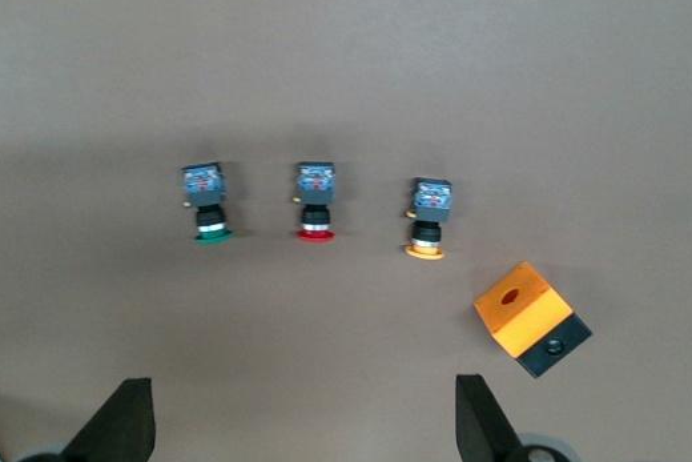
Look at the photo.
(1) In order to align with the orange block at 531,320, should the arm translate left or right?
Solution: Right
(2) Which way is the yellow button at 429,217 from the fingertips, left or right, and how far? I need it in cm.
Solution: 10.3 centimeters right
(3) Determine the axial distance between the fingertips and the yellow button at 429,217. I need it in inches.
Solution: 13.6 inches
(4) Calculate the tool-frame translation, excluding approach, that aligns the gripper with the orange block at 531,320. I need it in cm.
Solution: 19.4 centimeters right, 9.1 centimeters down
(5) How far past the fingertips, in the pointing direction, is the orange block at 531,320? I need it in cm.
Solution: 30.5 centimeters
